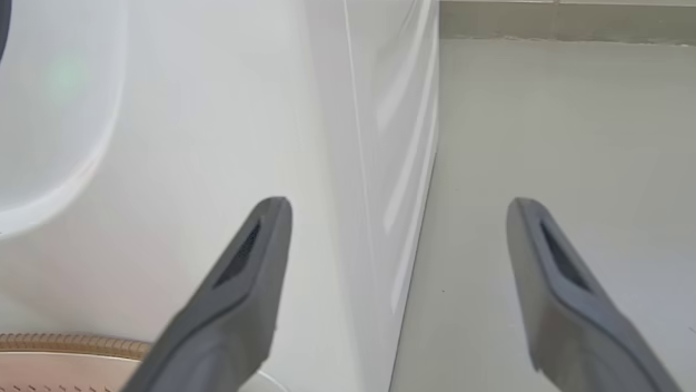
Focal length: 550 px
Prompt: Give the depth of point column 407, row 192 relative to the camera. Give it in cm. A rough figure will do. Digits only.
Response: 44

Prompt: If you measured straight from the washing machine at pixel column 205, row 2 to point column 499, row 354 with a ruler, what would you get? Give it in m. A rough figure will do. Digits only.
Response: 0.41

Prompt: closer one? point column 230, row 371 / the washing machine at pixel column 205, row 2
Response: point column 230, row 371

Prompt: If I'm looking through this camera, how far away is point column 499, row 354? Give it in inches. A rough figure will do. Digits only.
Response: 19

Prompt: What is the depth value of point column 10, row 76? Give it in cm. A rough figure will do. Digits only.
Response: 27

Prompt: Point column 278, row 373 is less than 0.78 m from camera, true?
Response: yes

